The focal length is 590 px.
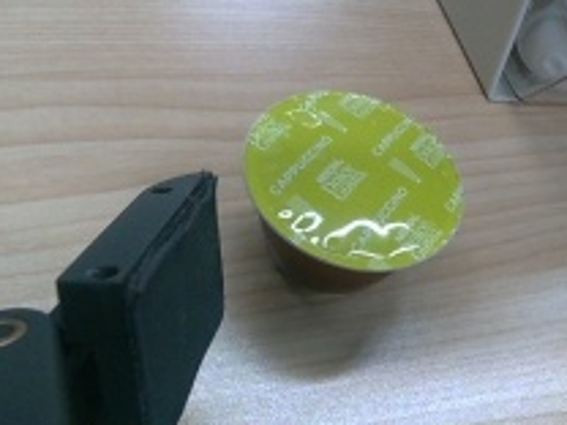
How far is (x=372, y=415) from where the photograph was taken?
0.141 meters

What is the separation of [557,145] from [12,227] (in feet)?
0.588

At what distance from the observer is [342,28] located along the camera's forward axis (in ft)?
0.746

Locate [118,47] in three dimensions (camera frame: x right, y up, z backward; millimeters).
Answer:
(-52, 53, -201)

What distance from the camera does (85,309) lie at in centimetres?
7.5

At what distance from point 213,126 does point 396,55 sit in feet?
0.267

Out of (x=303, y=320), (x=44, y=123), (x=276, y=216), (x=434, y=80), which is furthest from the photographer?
(x=434, y=80)

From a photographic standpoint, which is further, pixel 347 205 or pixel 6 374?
pixel 347 205

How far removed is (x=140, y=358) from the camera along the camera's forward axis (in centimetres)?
7.7

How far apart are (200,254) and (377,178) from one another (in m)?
0.055

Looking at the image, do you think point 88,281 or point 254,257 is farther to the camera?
point 254,257

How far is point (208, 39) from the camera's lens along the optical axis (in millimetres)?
210

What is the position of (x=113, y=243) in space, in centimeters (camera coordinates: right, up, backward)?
(-2.2, -0.4, -8.3)

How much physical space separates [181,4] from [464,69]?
4.27 inches

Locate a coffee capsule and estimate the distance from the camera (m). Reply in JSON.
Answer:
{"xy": [355, 189], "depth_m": 0.134}

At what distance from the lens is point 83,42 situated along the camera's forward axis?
0.199m

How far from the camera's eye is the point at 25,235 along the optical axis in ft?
0.515

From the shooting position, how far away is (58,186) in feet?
0.547
